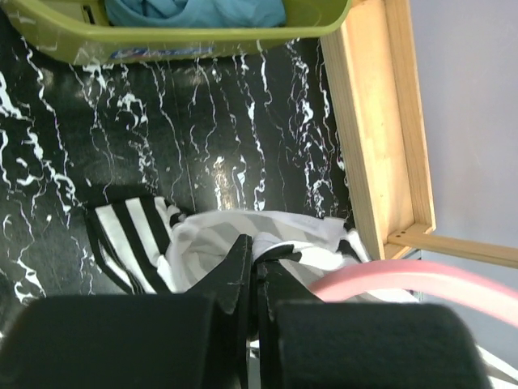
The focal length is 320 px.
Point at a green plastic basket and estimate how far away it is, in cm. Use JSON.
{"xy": [70, 30], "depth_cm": 22.7}
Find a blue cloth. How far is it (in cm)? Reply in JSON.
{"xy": [202, 14], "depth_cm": 36.9}
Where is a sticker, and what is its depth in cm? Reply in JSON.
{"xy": [137, 53], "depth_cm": 32.8}
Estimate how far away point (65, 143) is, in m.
0.373
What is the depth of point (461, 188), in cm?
75.0
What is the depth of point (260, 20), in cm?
42.9
